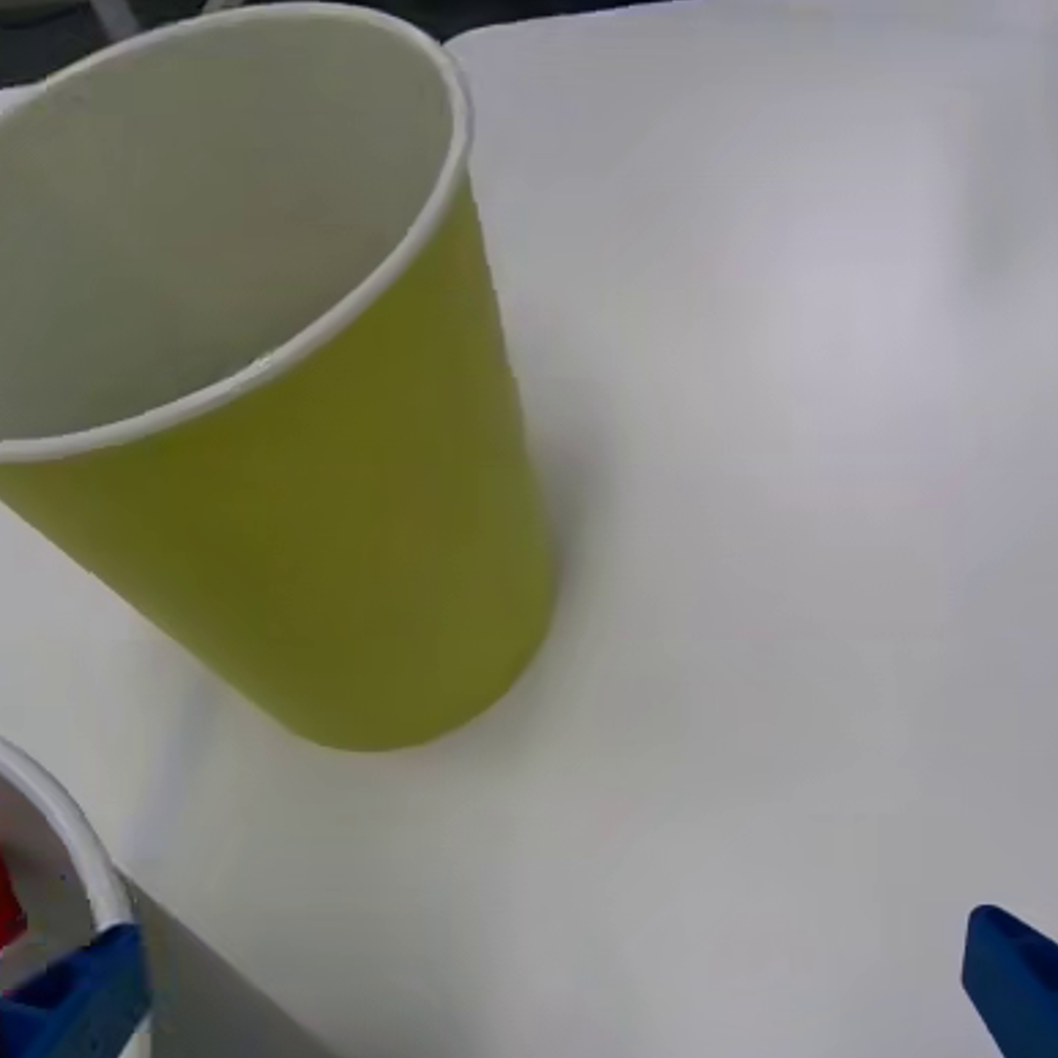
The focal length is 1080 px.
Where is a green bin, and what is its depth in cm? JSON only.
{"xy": [323, 501], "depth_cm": 32.1}
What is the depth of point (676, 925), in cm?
40.8
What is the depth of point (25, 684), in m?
0.54
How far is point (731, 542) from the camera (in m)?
0.49
